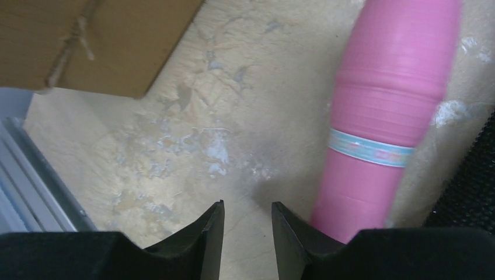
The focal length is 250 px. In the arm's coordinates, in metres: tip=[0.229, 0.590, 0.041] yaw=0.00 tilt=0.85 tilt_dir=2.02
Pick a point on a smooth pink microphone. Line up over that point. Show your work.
Smooth pink microphone: at (391, 105)
Where the gripper would land: (264, 197)
Offset right in the picture ≈ 0.073 m
Offset up in the picture ≈ 0.049 m
Picture right, in the arm's axes = (cos(yaw), sin(yaw)) = (cos(0.00), sin(0.00)) = (1.000, 0.000)
Picture up, in the arm's axes = (-sin(yaw), cos(yaw)) = (0.000, 1.000)
Move = offset right · picture right + offset up · picture up = 0.073 · (1.000, 0.000) + 0.049 · (0.000, 1.000) = (0.073, 0.049) m
Goal = tip + move = (0.229, 0.590) + (0.073, 0.049) = (0.302, 0.639) m
Distance to move = √(0.073² + 0.049²) = 0.088 m
Already lined up (within 0.02 m)? 0.088 ≥ 0.02, so no
